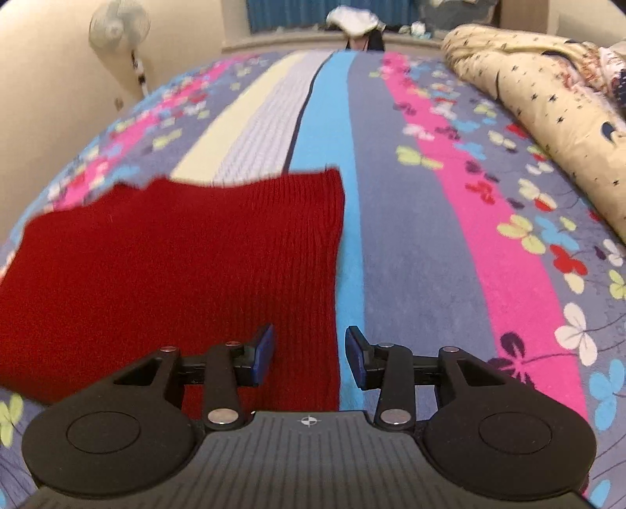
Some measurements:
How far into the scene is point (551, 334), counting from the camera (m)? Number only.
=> 0.216
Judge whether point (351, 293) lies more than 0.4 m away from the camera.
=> No
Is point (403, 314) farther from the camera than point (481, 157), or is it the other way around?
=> point (481, 157)
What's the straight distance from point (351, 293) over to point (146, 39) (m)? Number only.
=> 2.289
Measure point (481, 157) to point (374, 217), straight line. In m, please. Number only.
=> 0.302
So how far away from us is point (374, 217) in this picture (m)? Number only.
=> 0.334
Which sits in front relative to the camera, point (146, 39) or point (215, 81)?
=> point (215, 81)
